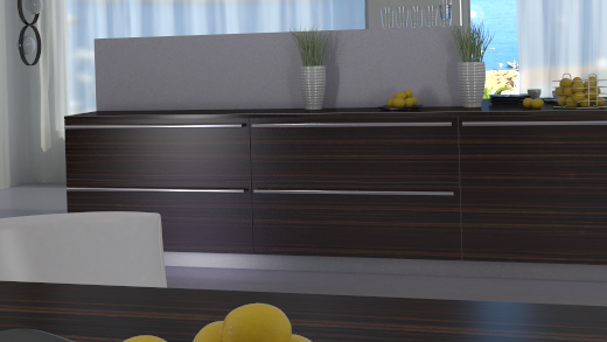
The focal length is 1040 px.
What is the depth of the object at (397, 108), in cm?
562.5
